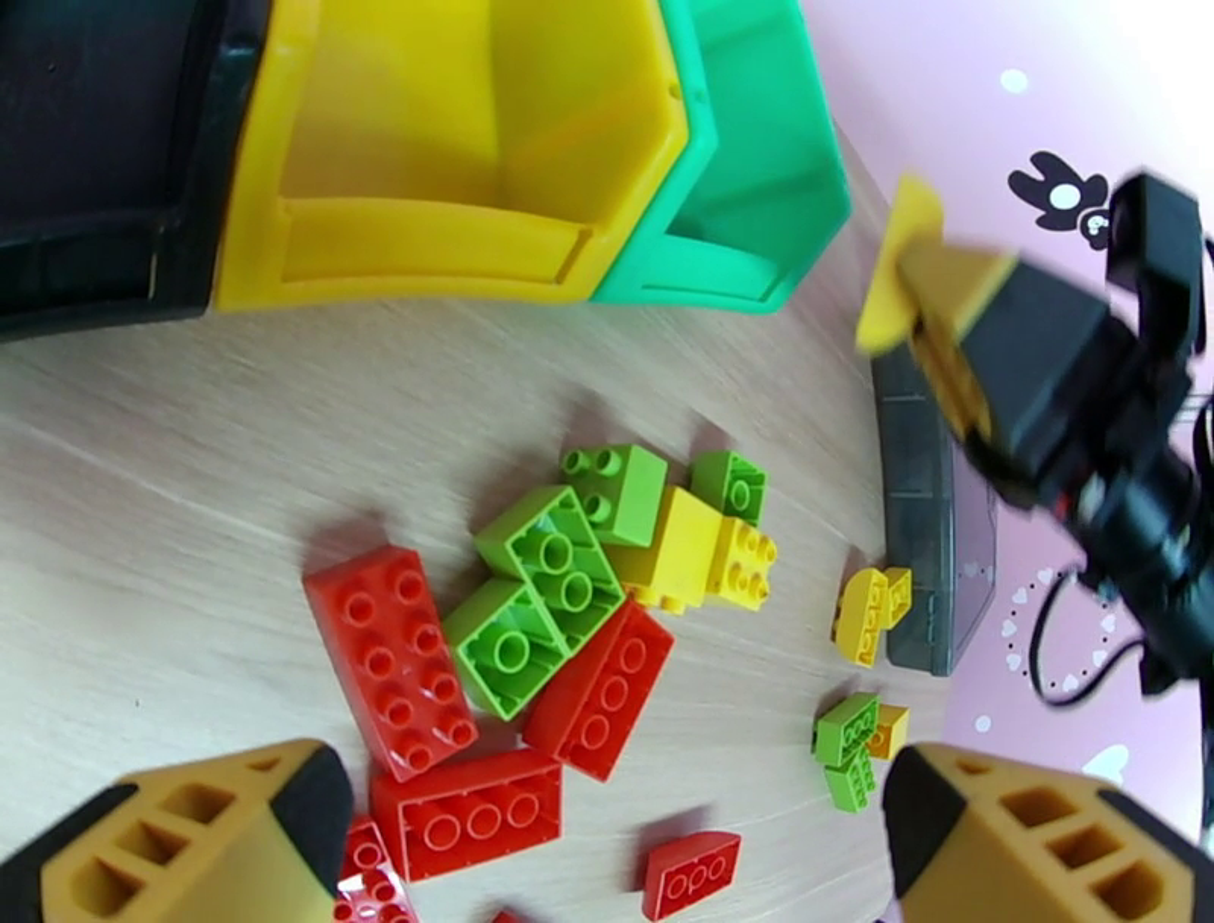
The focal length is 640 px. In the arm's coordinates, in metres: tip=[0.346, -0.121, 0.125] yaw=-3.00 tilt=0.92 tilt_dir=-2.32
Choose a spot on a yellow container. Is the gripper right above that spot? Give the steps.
Yellow container: pixel (483, 149)
Spot straight below the gripper: (366, 666)
Error right in the picture: about 0.041 m
Error up in the picture: about 0.170 m
Picture right, in the arm's axes = (cos(yaw), sin(yaw)) = (cos(-3.00), sin(-3.00)) = (-0.990, -0.141)
Picture up, in the arm's axes = (-sin(yaw), cos(yaw)) = (0.141, -0.990)
Move = error right * picture right + error up * picture up = 0.041 * (-0.990, -0.141) + 0.170 * (0.141, -0.990) = (-0.017, -0.174) m
New position = tip + move = (0.346, -0.121) + (-0.017, -0.174) = (0.329, -0.295) m
Distance to move = sqrt((-0.017)^2 + (-0.174)^2) = 0.175 m
Lined up (within 0.02 m)? 0.175 >= 0.02, so no
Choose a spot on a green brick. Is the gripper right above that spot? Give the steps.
Green brick: pixel (616, 481)
Spot straight below the gripper: (366, 666)
Error right in the picture: about 0.087 m
Error up in the picture: about 0.051 m
Picture right, in the arm's axes = (cos(yaw), sin(yaw)) = (cos(-3.00), sin(-3.00)) = (-0.990, -0.141)
Picture up, in the arm's axes = (-sin(yaw), cos(yaw)) = (0.141, -0.990)
Move = error right * picture right + error up * picture up = 0.087 * (-0.990, -0.141) + 0.051 * (0.141, -0.990) = (-0.079, -0.063) m
New position = tip + move = (0.346, -0.121) + (-0.079, -0.063) = (0.267, -0.184) m
Distance to move = sqrt((-0.079)^2 + (-0.063)^2) = 0.101 m
Lined up (within 0.02 m)? 0.101 >= 0.02, so no
